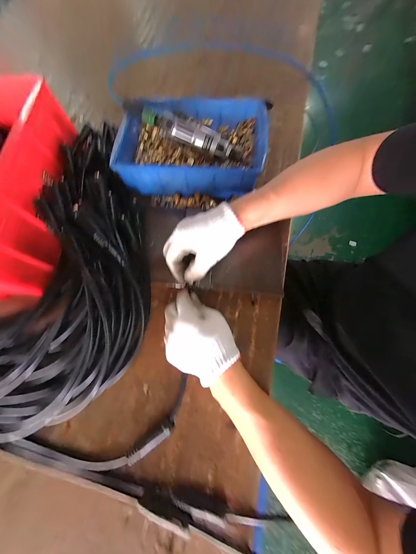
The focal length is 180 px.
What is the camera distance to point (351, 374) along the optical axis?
349mm

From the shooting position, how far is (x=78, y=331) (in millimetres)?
311

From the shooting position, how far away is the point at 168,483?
25.6cm

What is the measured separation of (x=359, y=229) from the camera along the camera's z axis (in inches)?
44.60

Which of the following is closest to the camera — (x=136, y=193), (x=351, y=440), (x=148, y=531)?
(x=148, y=531)

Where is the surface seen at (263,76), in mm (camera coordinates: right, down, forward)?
(153, -553, 502)

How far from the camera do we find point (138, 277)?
33.0 centimetres

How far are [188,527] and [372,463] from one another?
1.064 meters

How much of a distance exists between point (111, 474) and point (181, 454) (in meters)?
0.099

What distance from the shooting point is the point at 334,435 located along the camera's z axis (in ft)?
2.840

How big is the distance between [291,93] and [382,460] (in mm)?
1436

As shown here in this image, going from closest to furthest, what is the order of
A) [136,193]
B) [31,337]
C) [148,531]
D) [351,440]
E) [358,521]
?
[358,521], [148,531], [31,337], [136,193], [351,440]

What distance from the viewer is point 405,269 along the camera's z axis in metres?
0.245

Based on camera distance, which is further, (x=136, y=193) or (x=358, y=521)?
(x=136, y=193)

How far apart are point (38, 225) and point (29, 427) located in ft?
1.047

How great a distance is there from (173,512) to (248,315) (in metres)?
0.282

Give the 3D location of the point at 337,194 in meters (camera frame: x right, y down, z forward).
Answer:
(0.219, -0.140, 0.309)

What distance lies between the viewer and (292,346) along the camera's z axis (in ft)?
1.311

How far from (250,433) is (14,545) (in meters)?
0.347

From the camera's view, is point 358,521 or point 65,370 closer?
point 358,521

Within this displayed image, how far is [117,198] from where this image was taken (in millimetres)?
364

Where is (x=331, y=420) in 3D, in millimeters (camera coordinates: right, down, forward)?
(599, 696, 883)

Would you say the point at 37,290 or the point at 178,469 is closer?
the point at 178,469
